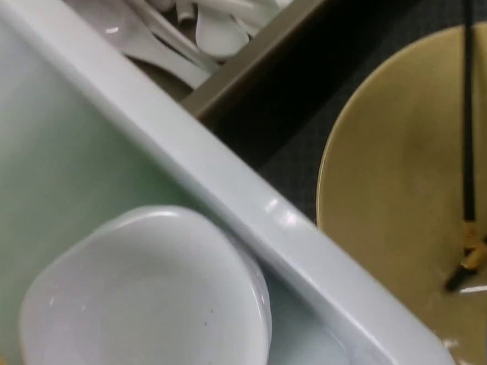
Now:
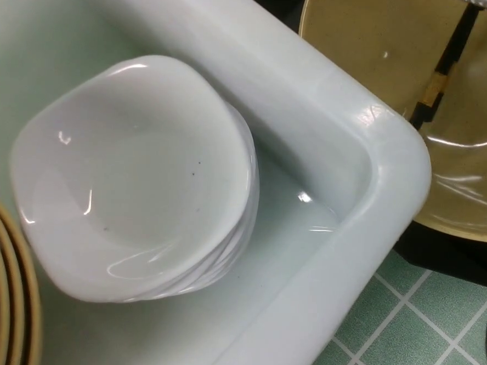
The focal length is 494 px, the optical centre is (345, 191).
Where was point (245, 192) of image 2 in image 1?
[261, 352]
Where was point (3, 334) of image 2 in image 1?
out of view
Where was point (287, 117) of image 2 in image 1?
[307, 290]
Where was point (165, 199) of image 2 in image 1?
[176, 347]
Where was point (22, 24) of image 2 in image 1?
[23, 130]
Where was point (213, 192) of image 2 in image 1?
[227, 346]
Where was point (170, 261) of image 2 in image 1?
out of view
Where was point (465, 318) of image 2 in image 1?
out of view
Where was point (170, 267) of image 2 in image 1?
out of view
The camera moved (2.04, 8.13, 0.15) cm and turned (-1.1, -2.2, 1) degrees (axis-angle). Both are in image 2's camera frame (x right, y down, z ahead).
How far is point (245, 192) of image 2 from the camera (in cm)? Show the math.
Match in image 1: (261, 352)
Lens distortion: small
Without the rotation = (261, 352) rotated by (1.1, 2.2, -1) degrees = (284, 342)
Shift in y = 342 - 192 = 150 px
Pixels from centre = 342 - 191 = 151 px
Depth = (focal length × move down - pixels from centre × move ahead) / shift = (494 × 8.13 - 151 × 0.15) / 150 = (4016.22 - 22.65) / 150 = 3993.57 / 150 = 26.6 cm
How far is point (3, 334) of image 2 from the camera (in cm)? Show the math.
Match in image 1: out of view, so can't triangulate
Estimated depth ≈ 22.4 cm
